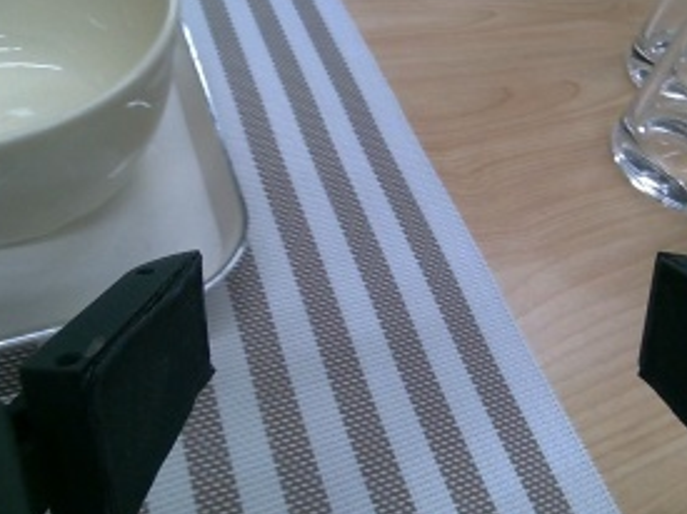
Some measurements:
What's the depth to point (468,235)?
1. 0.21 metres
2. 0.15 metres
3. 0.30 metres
1
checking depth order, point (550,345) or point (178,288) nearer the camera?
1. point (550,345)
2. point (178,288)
2
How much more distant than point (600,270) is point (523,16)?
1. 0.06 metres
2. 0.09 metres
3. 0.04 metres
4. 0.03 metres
2
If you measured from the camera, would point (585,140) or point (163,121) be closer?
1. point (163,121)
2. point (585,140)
1
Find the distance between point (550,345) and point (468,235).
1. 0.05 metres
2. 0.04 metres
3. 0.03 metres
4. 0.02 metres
1
